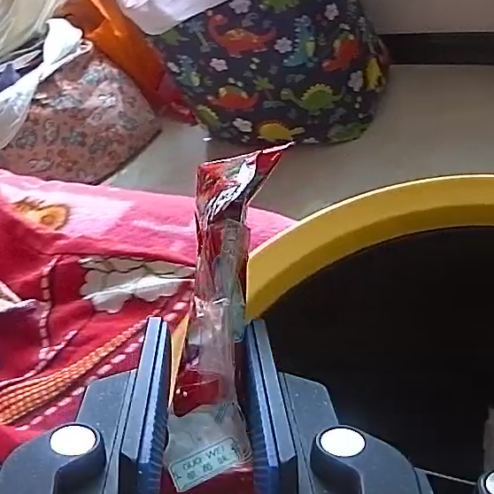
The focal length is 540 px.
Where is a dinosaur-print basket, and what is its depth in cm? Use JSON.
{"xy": [281, 62], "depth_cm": 114.7}
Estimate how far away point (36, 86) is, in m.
1.409
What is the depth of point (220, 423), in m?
0.096
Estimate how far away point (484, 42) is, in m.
1.253
